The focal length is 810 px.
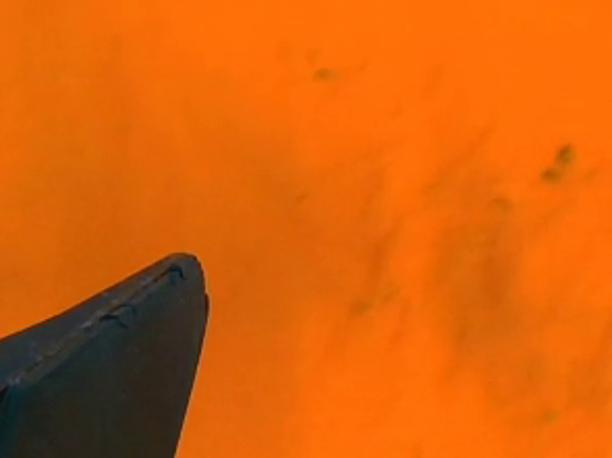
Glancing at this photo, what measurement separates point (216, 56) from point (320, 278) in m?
0.083

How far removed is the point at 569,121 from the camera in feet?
0.934

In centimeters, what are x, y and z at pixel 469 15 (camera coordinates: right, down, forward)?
(5.9, -7.8, 28.6)

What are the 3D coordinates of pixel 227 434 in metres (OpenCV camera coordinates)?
(-0.024, 0.065, 0.269)

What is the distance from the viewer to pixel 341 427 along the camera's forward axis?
27.1 cm

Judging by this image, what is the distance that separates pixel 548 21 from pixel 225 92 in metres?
0.121

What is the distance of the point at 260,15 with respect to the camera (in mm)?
283

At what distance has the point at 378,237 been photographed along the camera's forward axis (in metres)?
0.276

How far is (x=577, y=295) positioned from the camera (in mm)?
279

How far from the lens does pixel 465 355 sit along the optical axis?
0.902ft

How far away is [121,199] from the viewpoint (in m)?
0.274

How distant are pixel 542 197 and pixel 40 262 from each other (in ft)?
0.551

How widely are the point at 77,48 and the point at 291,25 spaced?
7.1 centimetres

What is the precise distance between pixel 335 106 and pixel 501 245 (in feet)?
0.247

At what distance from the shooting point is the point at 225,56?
0.280 meters

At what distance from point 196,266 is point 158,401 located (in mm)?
26

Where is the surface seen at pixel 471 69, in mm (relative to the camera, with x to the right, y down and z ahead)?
(60, -58, 284)

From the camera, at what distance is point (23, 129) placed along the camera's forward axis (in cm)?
27.5
